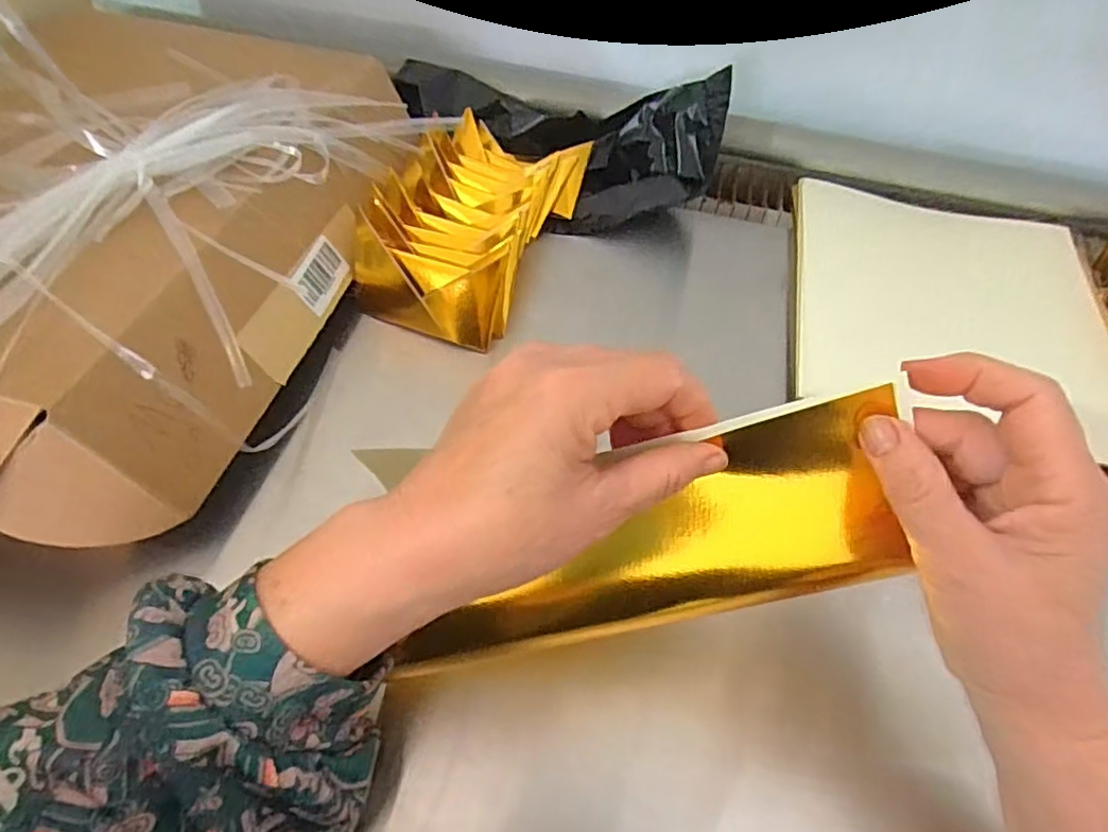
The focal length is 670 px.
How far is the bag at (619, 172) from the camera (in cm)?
54.0
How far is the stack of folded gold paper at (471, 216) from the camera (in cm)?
49.5
